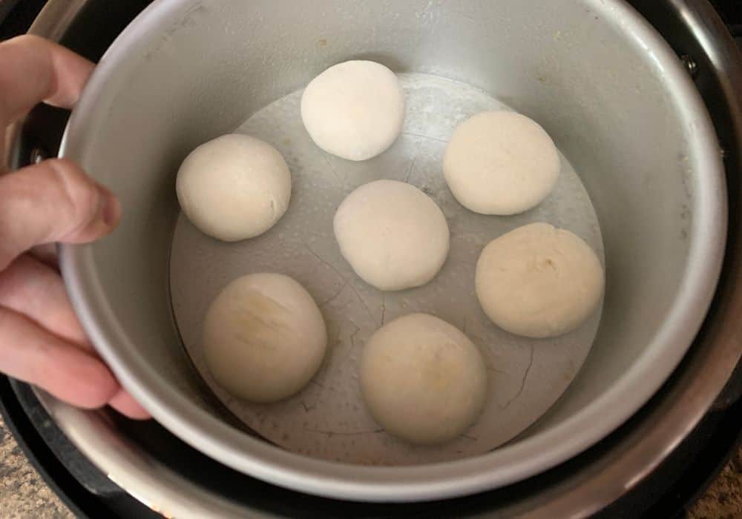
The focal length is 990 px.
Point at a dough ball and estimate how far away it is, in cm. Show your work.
Position in the image: (423, 379)
Edges: (381, 327), (463, 431)
Size in the image = √((463 - 381)² + (431 - 327)²) = 132 px
True size ≈ 5.0 cm
Distance = focal length · true size / size in the image = 990 · 5.0 / 132 = 37.5 cm
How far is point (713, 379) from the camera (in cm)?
32.1
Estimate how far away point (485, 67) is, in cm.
45.4
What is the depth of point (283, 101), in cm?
46.0
